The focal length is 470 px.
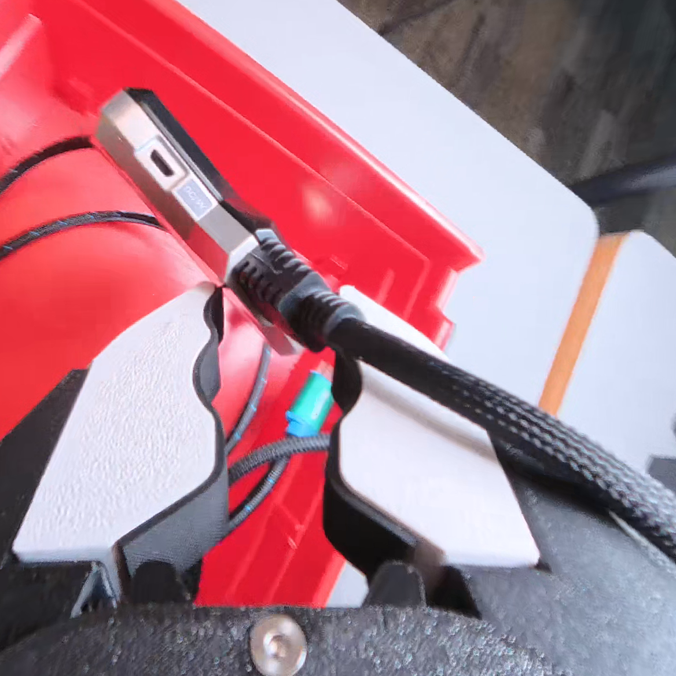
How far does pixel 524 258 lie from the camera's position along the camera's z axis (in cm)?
36.0

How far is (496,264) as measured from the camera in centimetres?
34.9

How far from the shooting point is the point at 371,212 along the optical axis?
0.207 metres

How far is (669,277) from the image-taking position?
0.414 meters

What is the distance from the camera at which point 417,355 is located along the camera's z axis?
0.283ft

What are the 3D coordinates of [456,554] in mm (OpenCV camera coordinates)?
(15, 29, 66)

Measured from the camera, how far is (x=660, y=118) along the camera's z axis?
1576mm

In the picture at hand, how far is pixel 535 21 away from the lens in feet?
4.355

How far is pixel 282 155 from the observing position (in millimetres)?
194

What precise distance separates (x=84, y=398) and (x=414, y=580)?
0.205 feet

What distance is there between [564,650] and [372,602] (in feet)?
0.071

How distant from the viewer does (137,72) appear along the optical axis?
0.178 m

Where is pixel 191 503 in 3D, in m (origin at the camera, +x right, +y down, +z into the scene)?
(-0.022, 0.024, 0.067)

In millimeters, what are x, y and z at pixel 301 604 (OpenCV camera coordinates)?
(-16, 102, 182)
